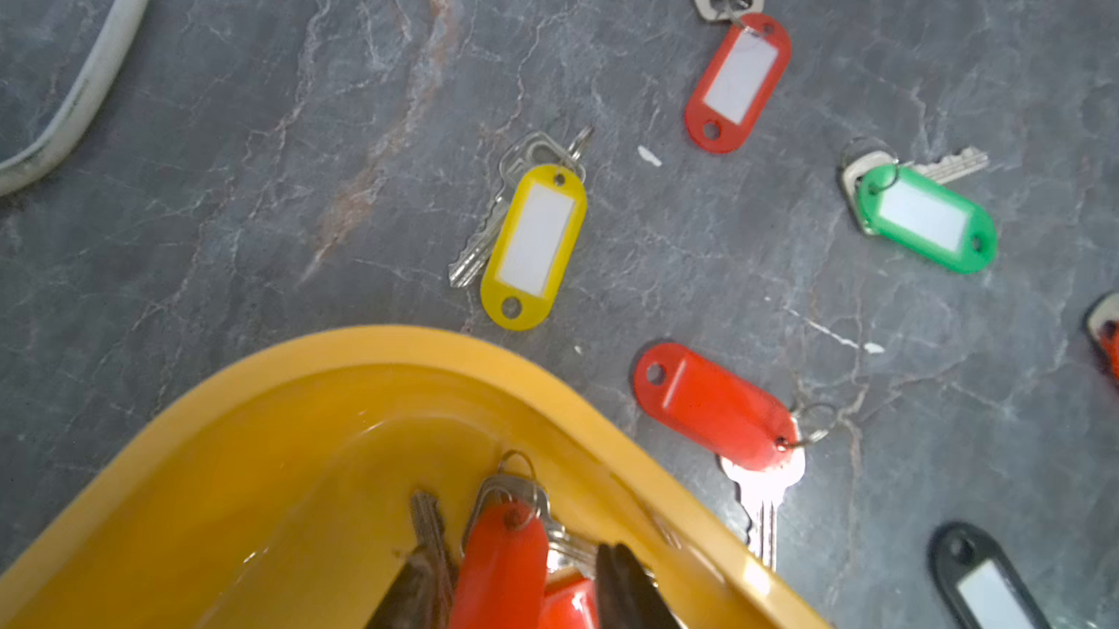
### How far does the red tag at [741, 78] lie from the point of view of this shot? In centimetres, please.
Depth: 15.9 cm.

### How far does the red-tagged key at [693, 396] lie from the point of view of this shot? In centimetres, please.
Depth: 14.2 cm.

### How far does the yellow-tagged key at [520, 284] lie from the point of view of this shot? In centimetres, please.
Depth: 14.4 cm.

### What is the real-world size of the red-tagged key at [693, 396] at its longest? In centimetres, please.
That's around 4.8 cm.

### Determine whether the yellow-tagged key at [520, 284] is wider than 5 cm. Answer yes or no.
no

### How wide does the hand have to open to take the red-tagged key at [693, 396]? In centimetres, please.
2.2 cm

